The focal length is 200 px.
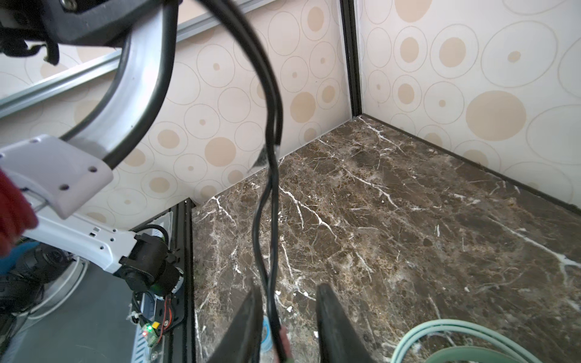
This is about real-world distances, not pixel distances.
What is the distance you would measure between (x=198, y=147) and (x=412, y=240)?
646 millimetres

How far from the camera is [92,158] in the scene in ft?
0.40

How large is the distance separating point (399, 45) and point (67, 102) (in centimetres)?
86.4

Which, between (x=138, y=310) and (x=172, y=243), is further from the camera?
(x=172, y=243)

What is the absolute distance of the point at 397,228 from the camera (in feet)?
1.40

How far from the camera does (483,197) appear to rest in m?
0.42

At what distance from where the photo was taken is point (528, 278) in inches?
12.28

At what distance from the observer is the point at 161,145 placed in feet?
2.06

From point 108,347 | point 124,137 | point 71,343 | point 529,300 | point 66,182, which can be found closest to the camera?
point 66,182

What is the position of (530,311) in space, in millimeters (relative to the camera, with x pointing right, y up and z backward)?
(341, -176, -287)

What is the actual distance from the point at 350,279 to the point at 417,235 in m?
0.16

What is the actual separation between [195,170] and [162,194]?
0.13 m

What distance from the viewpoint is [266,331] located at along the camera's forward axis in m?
0.36

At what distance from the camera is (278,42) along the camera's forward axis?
0.62 metres

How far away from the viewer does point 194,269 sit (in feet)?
1.69

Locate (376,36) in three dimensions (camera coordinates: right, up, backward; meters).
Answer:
(0.259, 0.399, -0.611)

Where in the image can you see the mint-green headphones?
(466, 354)

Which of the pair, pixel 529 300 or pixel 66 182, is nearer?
pixel 66 182

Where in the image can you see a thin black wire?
(275, 220)
